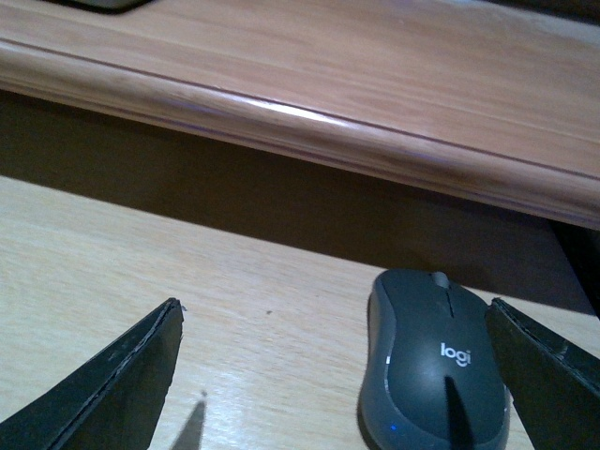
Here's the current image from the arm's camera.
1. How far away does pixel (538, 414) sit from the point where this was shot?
3.2 inches
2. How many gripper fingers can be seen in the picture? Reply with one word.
Two
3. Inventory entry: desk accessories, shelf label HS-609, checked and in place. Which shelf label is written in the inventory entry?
The shelf label in the entry is HS-609.
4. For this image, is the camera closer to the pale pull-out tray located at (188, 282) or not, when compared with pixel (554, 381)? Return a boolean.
False
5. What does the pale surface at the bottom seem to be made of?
Wood or wood laminate
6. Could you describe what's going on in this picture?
A dark computer mouse with a pale logo rests on a light wood-look surface, beneath the rounded edge of a browner wood-look top. Two dark gripper fingers reach in from the lower left and lower right, and the right one overlaps the edge of the mouse. Part of a dark object is also visible at the top left.
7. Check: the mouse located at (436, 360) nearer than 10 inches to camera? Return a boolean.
True
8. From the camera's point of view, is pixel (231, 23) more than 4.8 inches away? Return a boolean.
True
